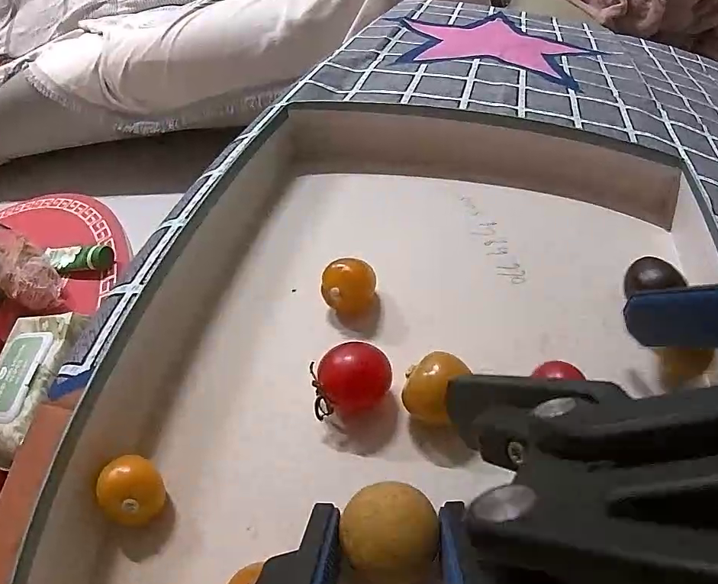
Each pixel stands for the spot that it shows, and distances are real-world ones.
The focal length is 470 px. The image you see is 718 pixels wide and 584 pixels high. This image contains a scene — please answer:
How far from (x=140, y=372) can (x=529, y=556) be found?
13.8cm

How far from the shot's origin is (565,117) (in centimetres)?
29.1

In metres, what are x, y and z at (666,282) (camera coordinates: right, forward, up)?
(0.113, 0.150, 0.009)

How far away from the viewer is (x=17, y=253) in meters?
0.47

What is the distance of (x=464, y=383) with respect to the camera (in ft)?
0.35

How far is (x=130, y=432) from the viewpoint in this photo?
13.8 centimetres

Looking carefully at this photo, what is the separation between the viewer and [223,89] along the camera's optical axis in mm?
1061

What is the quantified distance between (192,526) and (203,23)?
1.19 meters

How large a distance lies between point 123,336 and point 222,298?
53 mm

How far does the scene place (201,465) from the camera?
0.14 meters

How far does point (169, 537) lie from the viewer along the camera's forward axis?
0.401ft

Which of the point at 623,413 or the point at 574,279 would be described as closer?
the point at 623,413

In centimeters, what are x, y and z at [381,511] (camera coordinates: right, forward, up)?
(0.5, 10.0, -5.0)

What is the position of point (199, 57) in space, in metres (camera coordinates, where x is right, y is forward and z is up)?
(-0.384, 1.003, 0.587)

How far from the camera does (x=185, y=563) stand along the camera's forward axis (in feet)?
0.38

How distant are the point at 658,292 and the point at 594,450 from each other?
0.335 ft

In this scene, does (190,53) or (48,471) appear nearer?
(48,471)

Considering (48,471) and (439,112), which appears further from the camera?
(439,112)

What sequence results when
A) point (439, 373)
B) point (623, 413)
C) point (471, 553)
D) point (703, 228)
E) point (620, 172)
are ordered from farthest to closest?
point (620, 172)
point (703, 228)
point (439, 373)
point (471, 553)
point (623, 413)

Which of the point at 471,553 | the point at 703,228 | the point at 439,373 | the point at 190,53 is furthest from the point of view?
the point at 190,53

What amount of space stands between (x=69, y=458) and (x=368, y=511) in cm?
8.8

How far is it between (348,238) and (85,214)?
0.59 m

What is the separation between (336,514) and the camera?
4.23 inches
